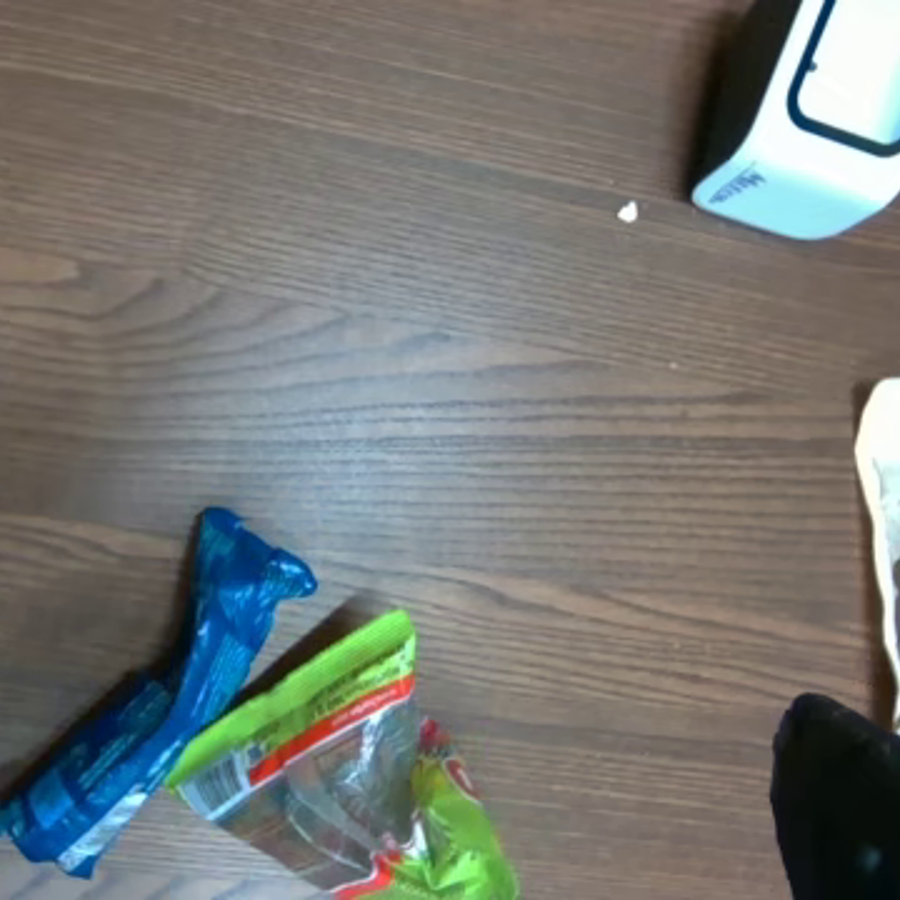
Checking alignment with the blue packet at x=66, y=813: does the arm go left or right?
left
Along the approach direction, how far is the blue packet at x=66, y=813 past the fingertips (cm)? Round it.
17 centimeters
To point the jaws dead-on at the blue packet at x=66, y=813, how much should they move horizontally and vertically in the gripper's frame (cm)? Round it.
left 11 centimeters, down 22 centimeters
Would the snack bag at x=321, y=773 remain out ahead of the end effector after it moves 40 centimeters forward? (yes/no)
no
